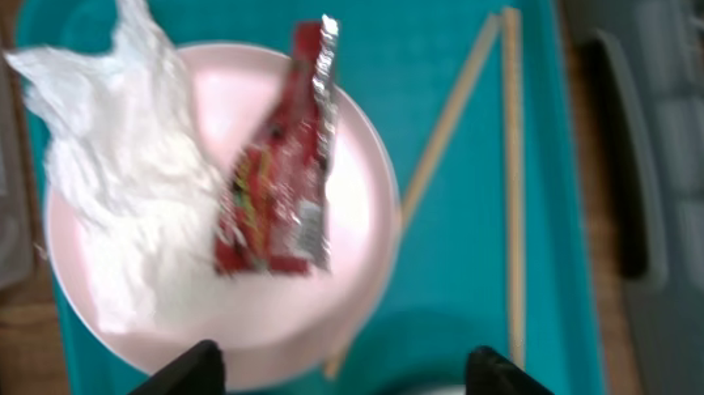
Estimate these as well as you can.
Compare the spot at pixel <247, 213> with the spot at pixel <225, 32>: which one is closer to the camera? The spot at pixel <247, 213> is nearer the lens.
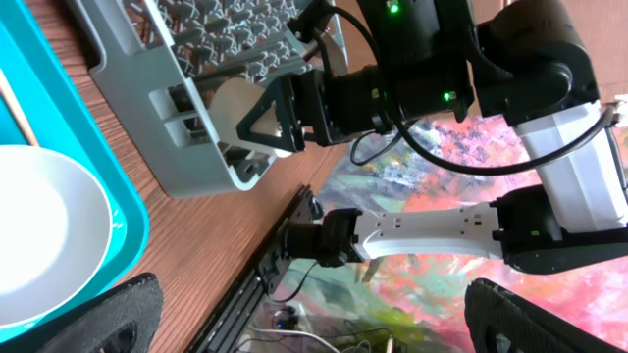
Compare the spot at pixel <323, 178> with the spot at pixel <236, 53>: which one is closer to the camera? The spot at pixel <236, 53> is nearer the lens.
